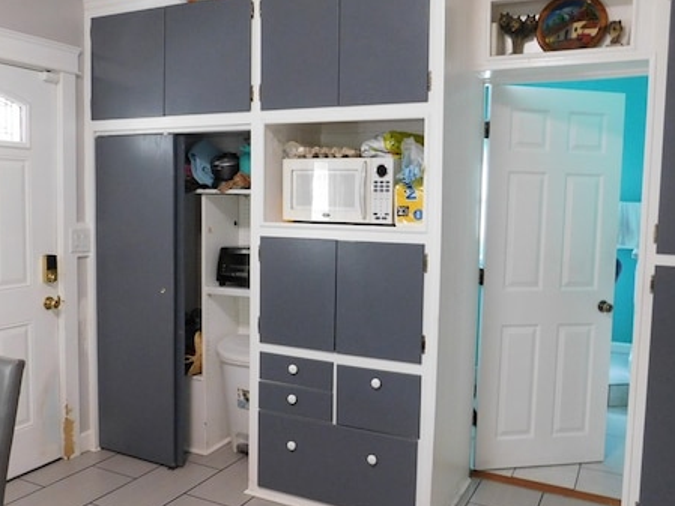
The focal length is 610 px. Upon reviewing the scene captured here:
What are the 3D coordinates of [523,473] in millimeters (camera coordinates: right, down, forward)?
(944, 1121, 3121)

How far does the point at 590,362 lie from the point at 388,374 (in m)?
1.22

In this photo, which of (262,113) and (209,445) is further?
(209,445)

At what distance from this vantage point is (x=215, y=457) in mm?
3278

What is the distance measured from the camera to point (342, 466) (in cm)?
268

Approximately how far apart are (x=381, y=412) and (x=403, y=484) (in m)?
0.31

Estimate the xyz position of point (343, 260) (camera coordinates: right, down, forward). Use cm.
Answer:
(2, 3, 260)

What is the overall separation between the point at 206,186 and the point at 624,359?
10.6ft

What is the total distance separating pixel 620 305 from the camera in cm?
478

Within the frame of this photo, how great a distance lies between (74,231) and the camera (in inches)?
125

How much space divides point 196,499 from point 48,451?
0.90 m

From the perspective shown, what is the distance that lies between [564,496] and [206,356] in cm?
190

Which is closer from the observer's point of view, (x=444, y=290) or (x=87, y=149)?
(x=444, y=290)

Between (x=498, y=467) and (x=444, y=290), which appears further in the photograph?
(x=498, y=467)

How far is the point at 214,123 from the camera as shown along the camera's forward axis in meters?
2.85

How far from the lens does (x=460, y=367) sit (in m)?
2.82

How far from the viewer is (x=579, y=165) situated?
306cm

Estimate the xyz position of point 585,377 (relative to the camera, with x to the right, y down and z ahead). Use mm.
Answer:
(1266, 637, 3150)

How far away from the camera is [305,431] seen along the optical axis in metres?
2.74

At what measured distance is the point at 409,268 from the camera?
8.12ft

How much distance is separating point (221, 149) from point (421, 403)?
1.78 meters
